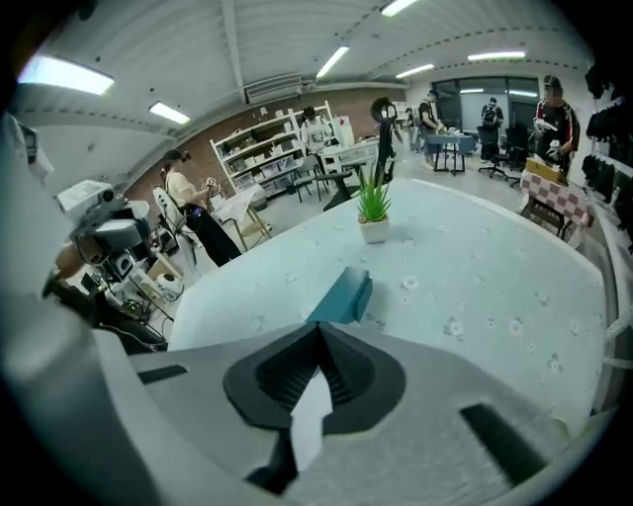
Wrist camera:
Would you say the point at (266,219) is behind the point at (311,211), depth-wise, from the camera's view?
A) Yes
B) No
A

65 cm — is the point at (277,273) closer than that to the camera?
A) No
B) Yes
B

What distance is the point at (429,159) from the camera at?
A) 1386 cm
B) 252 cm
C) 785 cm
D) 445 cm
B

